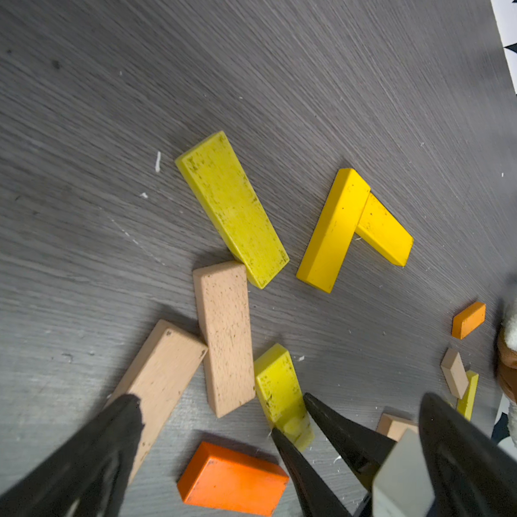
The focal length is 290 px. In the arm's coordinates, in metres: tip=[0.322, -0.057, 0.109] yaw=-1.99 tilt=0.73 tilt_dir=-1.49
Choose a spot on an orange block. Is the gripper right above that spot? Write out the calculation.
Orange block: pixel (228, 480)
Spot straight below the gripper: (181, 330)
Error right in the image ~ 0.027 m
Error up in the image ~ -0.106 m
Image right, in the arm's axes = (cos(yaw), sin(yaw)) = (cos(-1.99), sin(-1.99)) = (-0.407, -0.913)
Image up, in the arm's axes = (-sin(yaw), cos(yaw)) = (0.913, -0.407)
Move = error right * image right + error up * image up = 0.027 * (-0.407, -0.913) + (-0.106) * (0.913, -0.407) = (-0.108, 0.018) m
Goal = tip + move = (0.322, -0.057) + (-0.108, 0.018) = (0.214, -0.039) m
Length of the move = sqrt((-0.108)**2 + 0.018**2) = 0.109 m
Lined up (within 0.02 m)? 0.109 >= 0.02, so no
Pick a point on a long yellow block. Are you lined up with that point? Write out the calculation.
Long yellow block: pixel (211, 169)
Spot straight below the gripper: (181, 330)
Error right in the image ~ 0.019 m
Error up in the image ~ 0.082 m
Image right, in the arm's axes = (cos(yaw), sin(yaw)) = (cos(-1.99), sin(-1.99)) = (-0.407, -0.913)
Image up, in the arm's axes = (-sin(yaw), cos(yaw)) = (0.913, -0.407)
Move = error right * image right + error up * image up = 0.019 * (-0.407, -0.913) + 0.082 * (0.913, -0.407) = (0.067, -0.051) m
Goal = tip + move = (0.322, -0.057) + (0.067, -0.051) = (0.389, -0.108) m
Length of the move = sqrt(0.067**2 + (-0.051)**2) = 0.084 m
Lined up (within 0.02 m)? 0.084 >= 0.02, so no
